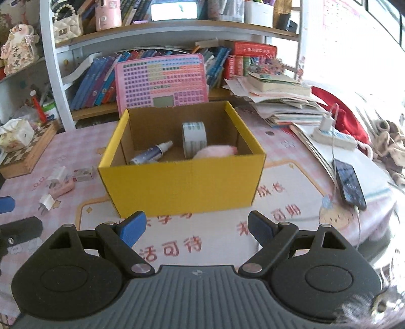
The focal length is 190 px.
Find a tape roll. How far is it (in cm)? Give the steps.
Location: (194, 138)
Edges: (183, 140), (206, 139)
Size in pixels = sqrt((206 - 183)^2 + (140 - 139)^2) = 23 px
Real size: about 4.9 cm
Distance = focal length * real size / size in pixels = 190 * 4.9 / 23 = 40.5 cm
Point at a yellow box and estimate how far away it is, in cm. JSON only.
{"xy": [182, 177], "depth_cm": 27.0}
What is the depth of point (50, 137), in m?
0.539
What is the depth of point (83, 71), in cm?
51.5
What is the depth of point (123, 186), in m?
0.270
